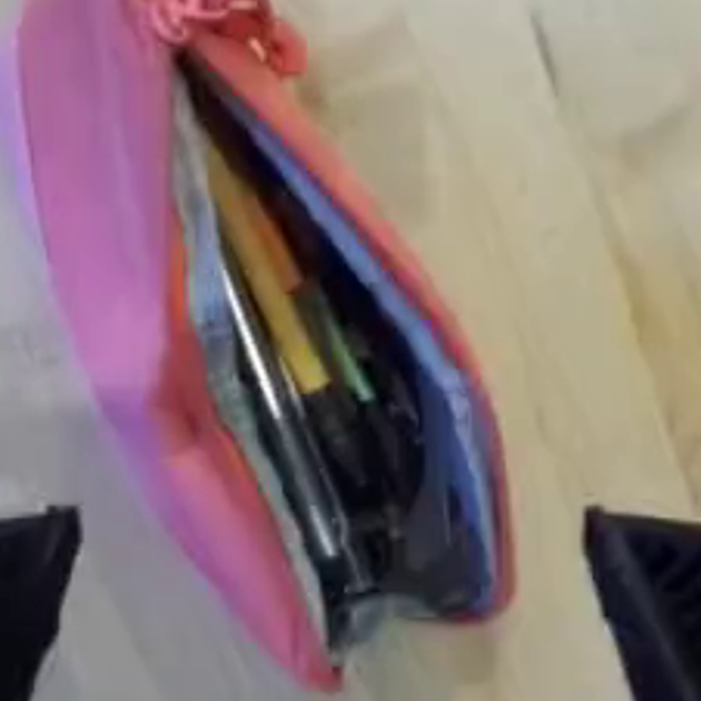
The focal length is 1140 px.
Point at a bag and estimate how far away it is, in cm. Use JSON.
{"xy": [283, 376], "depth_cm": 34.5}
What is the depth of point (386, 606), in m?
0.369
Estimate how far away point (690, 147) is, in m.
0.404
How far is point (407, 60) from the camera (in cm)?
38.0
